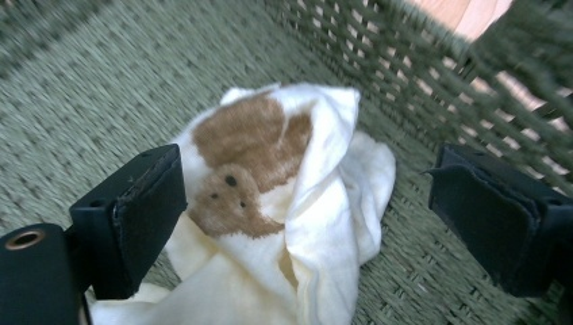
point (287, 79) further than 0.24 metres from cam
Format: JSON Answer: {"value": false}
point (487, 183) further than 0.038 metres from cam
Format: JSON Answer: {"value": true}
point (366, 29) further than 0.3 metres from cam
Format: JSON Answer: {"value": false}
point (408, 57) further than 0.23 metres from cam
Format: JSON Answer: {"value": false}
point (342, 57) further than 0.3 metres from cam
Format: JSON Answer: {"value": false}
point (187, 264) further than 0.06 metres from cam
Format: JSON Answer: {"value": true}
